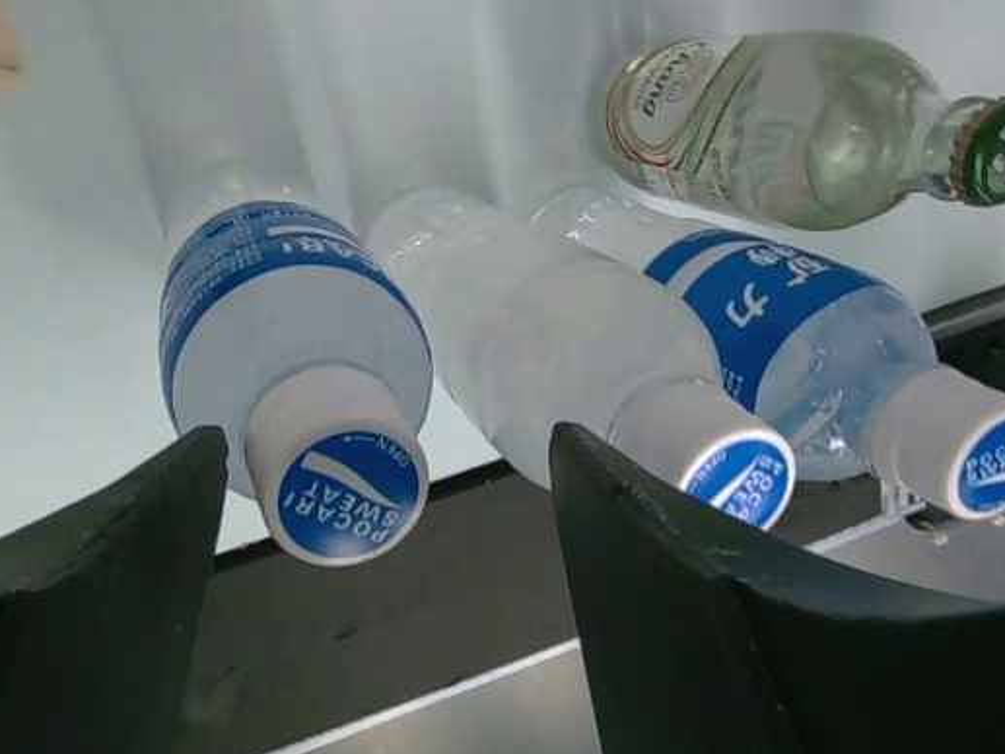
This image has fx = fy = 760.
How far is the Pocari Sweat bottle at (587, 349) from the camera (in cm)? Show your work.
Actual size ≈ 6.0 cm
Endpoints: (529, 478), (625, 267)
Size in the image = √((625 − 529)² + (478 − 267)²) = 232 px
Depth = focal length × actual size / size in the image = 760 × 6.0 / 232 = 19.7 cm
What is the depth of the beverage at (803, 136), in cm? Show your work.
Actual size ≈ 6.3 cm
Endpoints: (803, 34), (803, 228)
Size in the image = 228 − 34 = 194 px
Depth = focal length × actual size / size in the image = 760 × 6.3 / 194 = 24.7 cm
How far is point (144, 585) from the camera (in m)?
0.101
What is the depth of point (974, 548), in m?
0.512
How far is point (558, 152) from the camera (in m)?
0.340
